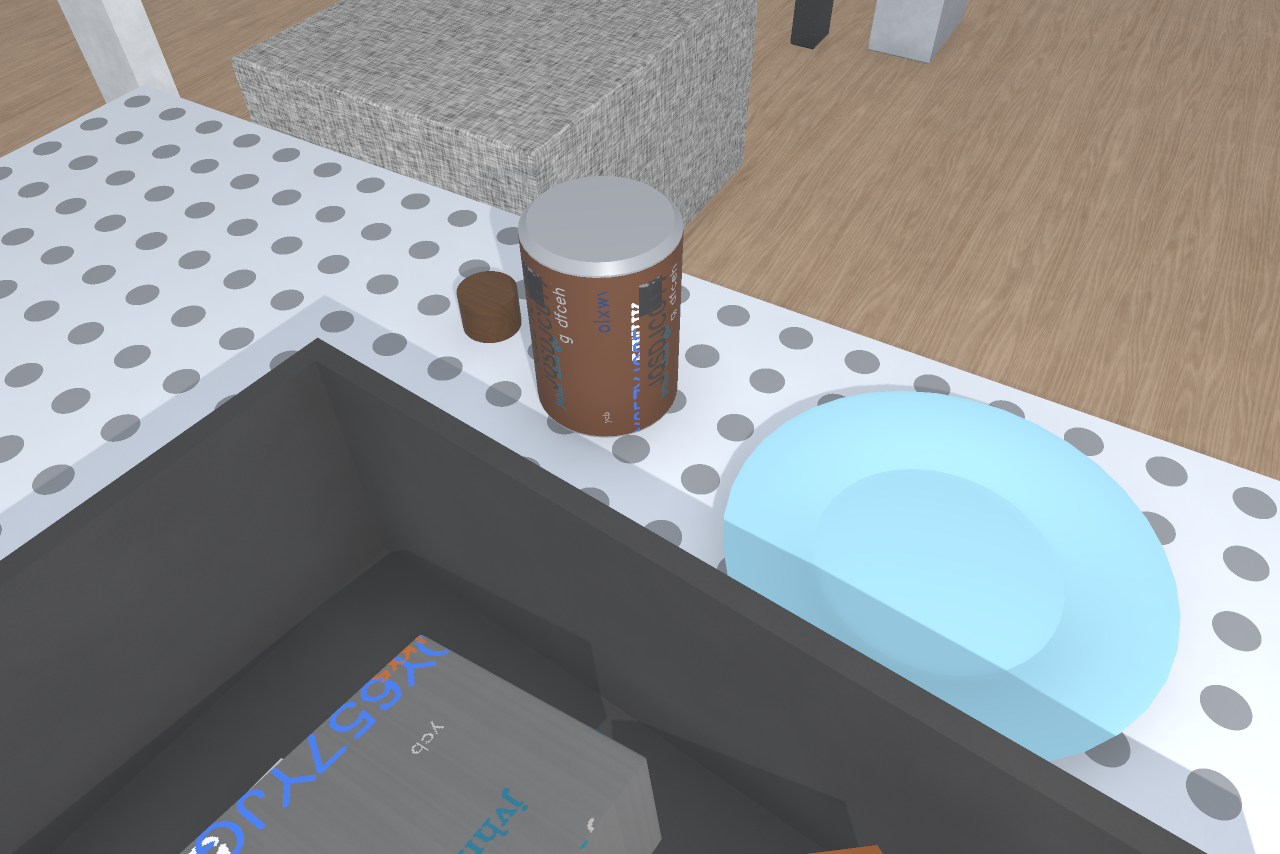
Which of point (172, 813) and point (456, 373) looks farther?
point (456, 373)

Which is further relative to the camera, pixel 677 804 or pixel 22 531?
pixel 22 531

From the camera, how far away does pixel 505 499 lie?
29.6cm

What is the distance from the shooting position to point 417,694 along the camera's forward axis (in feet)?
0.85

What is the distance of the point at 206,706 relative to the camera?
35.3 centimetres

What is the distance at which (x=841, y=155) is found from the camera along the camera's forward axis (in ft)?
5.82

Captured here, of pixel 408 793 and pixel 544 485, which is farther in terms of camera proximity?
pixel 544 485

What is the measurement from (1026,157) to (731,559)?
1.67m

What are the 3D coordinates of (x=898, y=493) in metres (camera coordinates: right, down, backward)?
(0.123, 0.032, -0.425)

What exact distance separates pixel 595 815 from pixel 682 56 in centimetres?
130.3

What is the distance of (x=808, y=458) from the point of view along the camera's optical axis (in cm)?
43.0

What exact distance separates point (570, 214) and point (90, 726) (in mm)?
269

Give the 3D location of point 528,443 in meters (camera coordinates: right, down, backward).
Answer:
(-0.057, 0.008, -0.453)

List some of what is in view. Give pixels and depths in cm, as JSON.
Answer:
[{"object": "cylinder", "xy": [489, 306], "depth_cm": 48.7}]

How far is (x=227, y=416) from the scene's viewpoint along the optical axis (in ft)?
0.99

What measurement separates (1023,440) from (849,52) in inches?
74.22

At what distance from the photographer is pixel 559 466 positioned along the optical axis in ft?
1.45

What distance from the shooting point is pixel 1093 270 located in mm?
1525
